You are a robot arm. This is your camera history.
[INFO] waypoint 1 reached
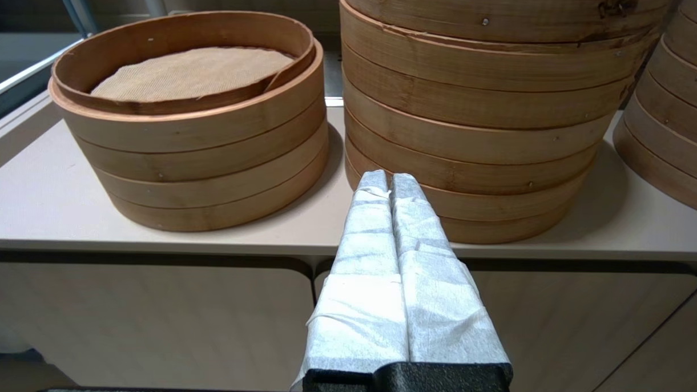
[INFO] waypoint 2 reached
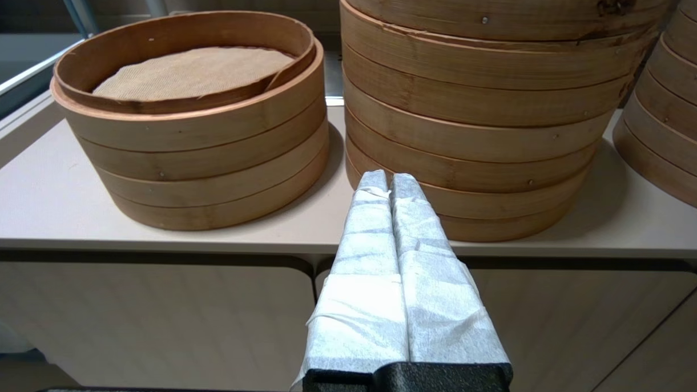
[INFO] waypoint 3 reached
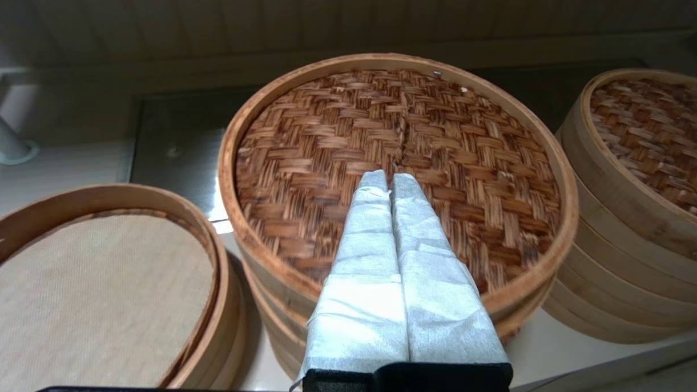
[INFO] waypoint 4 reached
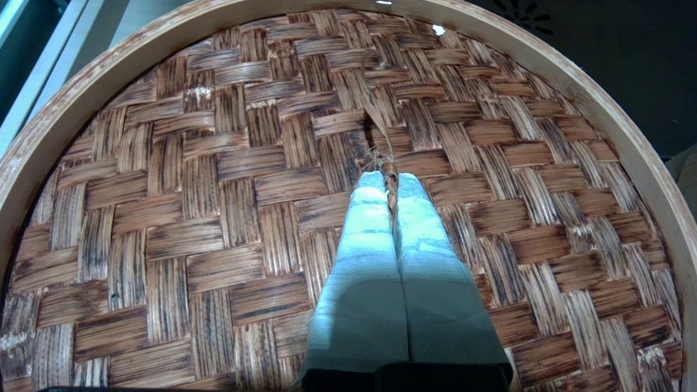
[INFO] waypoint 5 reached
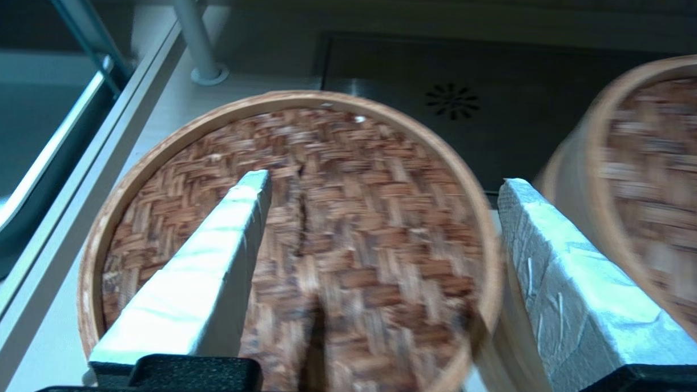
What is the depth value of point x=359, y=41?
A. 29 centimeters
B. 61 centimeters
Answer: B
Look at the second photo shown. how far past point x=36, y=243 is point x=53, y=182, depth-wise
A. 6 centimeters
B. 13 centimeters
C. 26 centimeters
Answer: A
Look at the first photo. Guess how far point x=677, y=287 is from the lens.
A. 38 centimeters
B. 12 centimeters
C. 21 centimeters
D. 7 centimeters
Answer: A
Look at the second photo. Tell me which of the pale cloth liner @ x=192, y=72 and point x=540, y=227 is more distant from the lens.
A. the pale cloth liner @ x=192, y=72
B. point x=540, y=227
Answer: A
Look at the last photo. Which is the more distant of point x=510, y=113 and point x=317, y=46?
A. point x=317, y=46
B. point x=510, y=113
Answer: A
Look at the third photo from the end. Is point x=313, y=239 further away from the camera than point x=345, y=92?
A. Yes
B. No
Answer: B
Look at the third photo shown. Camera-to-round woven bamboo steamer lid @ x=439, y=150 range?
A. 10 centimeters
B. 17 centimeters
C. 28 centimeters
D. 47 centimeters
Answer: C
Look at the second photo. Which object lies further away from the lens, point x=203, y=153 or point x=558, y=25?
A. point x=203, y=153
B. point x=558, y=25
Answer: A
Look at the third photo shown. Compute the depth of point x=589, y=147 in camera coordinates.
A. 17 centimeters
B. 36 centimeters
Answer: B
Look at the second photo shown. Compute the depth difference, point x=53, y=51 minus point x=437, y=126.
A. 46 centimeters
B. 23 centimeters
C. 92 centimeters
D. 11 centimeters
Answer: A
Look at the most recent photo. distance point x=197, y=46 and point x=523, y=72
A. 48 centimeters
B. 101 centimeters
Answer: A
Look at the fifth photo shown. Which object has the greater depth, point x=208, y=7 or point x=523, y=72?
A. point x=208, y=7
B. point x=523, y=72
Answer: A
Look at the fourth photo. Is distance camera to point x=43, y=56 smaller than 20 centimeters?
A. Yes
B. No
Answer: B
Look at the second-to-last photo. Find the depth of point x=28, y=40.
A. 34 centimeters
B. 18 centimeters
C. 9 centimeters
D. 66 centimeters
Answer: A
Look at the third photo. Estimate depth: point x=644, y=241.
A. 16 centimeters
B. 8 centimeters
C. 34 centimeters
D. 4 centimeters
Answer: C
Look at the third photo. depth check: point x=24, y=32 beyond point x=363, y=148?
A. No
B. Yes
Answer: B
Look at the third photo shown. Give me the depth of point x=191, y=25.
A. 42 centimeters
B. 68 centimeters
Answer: B
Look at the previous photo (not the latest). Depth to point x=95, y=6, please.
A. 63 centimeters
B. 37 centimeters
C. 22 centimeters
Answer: B
